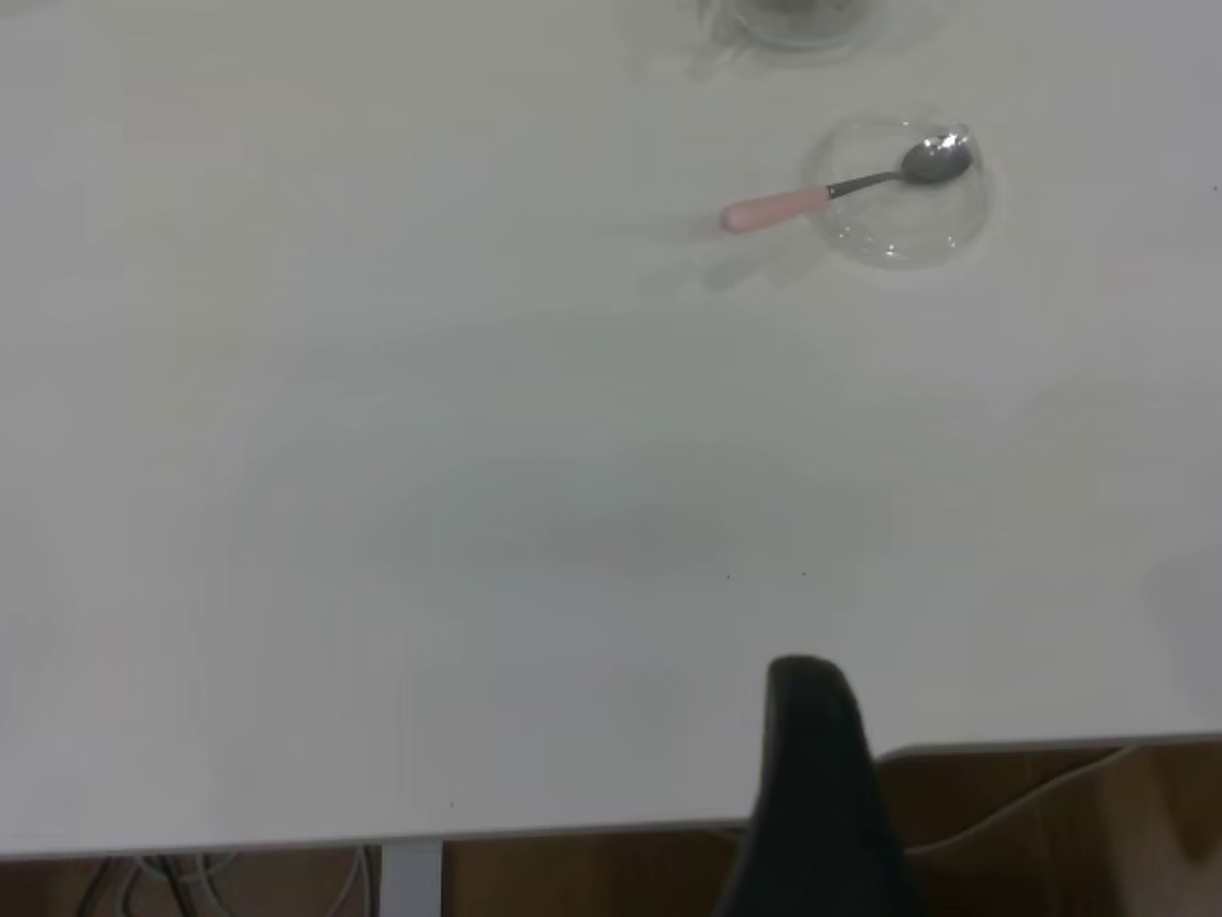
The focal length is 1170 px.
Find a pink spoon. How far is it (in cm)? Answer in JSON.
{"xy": [772, 209], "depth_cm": 56.6}
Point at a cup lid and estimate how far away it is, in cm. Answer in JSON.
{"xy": [904, 190], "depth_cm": 57.0}
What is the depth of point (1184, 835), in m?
1.155
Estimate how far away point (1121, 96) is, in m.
0.591
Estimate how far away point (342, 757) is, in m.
0.463
